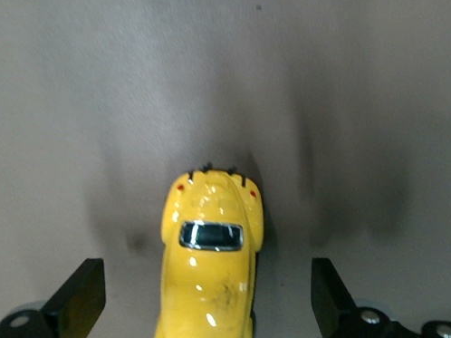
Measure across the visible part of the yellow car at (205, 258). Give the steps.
True size ≈ 3.6 cm
Opposite edges: (164, 256), (255, 261)
Apparent size = √((255 − 164)² + (261 − 256)²) = 91 px
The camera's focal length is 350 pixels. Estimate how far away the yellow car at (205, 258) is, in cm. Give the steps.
Distance from the camera = focal length × true size ÷ apparent size = 350 × 3.6 ÷ 91 = 13.8 cm
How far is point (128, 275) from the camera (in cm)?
16.7
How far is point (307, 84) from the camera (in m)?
0.148
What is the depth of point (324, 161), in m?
0.157
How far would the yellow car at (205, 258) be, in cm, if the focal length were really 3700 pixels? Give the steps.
Distance from the camera = focal length × true size ÷ apparent size = 3700 × 3.6 ÷ 91 = 146.4 cm
